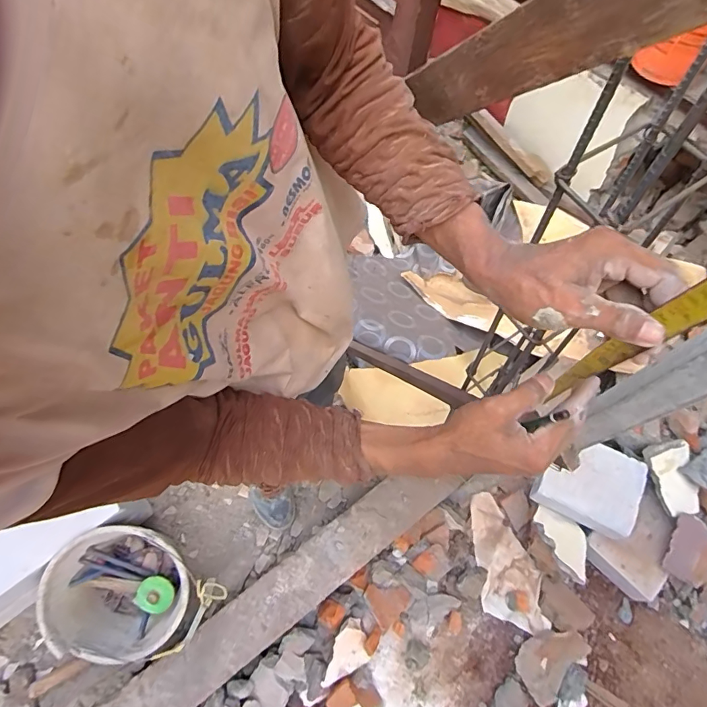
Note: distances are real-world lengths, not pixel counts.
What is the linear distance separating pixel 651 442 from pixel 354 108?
4.151 ft

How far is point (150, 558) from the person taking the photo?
3.781 feet

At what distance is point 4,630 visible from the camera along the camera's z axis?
3.727 ft

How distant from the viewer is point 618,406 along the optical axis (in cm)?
44.8

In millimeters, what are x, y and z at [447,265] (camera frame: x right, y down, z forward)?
(326, -305, 1557)

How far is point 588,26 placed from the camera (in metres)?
0.239

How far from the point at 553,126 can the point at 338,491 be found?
133.8 cm

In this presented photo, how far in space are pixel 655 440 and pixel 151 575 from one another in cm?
133.2

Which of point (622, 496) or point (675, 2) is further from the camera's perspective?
point (622, 496)

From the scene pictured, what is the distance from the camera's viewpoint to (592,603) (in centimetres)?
122.1

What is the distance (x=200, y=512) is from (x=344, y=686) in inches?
22.27

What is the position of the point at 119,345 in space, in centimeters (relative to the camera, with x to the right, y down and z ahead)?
(-12.6, -0.5, 24.9)

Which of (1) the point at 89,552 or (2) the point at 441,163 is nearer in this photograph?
(2) the point at 441,163

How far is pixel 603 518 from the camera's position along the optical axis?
1114mm

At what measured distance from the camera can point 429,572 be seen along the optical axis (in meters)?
1.209

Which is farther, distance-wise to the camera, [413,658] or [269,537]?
[269,537]

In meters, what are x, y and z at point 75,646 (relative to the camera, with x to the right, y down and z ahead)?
(-0.585, 0.617, 0.989)

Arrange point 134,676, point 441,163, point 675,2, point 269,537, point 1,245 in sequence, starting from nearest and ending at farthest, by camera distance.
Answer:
point 1,245, point 675,2, point 441,163, point 134,676, point 269,537

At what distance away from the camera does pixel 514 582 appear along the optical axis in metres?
1.242

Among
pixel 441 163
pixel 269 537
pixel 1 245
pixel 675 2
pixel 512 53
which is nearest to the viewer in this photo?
pixel 1 245

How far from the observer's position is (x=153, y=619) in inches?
42.91

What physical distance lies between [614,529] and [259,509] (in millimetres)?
919

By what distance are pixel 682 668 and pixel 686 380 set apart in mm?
1200
